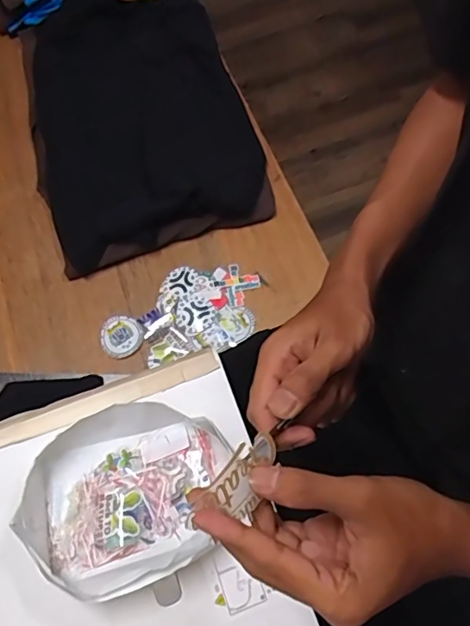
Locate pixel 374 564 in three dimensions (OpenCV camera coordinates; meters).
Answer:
(0.075, 0.135, 0.285)

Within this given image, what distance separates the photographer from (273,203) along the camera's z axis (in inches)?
33.09

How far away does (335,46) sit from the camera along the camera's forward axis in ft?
6.403

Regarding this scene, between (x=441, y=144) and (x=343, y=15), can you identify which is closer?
(x=441, y=144)

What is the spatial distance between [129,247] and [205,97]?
337 millimetres

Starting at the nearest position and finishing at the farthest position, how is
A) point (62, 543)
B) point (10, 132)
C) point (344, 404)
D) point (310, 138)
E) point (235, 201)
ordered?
point (344, 404), point (62, 543), point (235, 201), point (10, 132), point (310, 138)

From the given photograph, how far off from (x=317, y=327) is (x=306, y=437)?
2.94 inches

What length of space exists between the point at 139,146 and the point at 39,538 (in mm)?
651

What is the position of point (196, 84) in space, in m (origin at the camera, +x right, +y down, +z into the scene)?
(-0.070, -0.417, 0.967)

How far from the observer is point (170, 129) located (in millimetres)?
943

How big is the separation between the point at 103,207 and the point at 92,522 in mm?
503

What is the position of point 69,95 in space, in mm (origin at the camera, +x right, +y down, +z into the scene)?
(-295, -389, 959)

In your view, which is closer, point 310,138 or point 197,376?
point 197,376

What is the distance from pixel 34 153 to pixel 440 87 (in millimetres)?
700

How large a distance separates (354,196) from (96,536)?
4.807 feet

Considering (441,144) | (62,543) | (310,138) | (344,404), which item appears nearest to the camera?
(344,404)

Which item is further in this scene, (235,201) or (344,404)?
(235,201)

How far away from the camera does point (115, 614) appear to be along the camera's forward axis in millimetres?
502

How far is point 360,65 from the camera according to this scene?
1.878 m

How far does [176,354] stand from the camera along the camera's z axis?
0.769 meters

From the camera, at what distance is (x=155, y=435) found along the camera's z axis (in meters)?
0.557

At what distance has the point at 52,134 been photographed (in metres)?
0.921

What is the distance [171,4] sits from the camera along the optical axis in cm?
100.8
